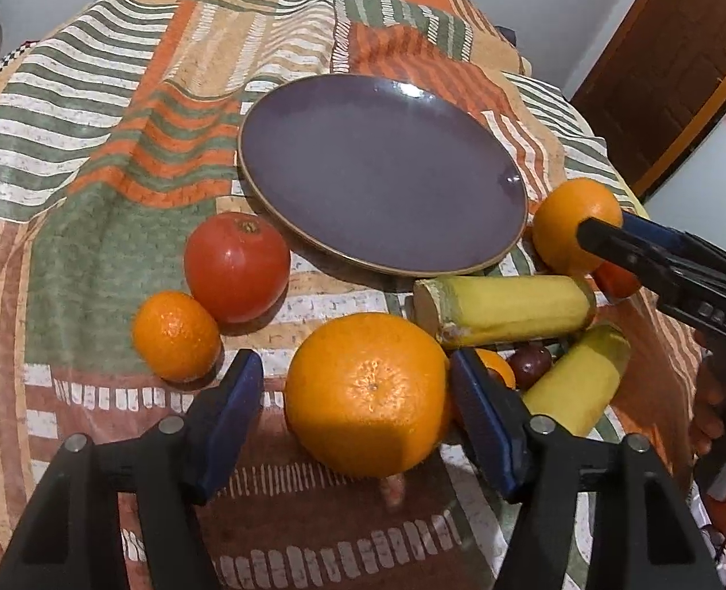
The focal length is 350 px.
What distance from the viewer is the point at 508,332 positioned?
0.154 meters

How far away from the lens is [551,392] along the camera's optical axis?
5.12 inches

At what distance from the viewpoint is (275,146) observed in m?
0.197

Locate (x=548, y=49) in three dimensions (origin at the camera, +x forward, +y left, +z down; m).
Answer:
(1.407, -1.057, -1.343)

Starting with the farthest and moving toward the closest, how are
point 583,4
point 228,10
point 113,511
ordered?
point 583,4
point 228,10
point 113,511

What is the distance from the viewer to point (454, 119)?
25.4cm

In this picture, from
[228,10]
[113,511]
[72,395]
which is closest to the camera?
[113,511]

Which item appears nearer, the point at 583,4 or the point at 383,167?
the point at 383,167

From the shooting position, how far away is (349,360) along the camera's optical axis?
0.112 meters

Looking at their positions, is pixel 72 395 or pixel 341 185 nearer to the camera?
pixel 72 395

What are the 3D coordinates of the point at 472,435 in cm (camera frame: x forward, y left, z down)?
(9.0, -3.1, 4.0)

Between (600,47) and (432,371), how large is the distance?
237.4 centimetres

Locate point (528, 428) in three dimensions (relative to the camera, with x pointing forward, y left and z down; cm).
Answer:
(7.4, -4.0, 3.3)

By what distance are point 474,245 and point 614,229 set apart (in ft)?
0.263

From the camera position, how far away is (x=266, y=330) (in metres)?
0.152

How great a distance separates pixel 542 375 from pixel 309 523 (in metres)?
0.123

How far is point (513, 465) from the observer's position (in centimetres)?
6.7

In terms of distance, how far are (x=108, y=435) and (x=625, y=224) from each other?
313 mm

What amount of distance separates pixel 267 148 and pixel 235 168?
2.3cm

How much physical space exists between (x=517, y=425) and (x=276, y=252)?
0.109 m

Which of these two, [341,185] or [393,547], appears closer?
[393,547]

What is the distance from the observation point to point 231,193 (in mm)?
181

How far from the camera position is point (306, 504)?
0.116m
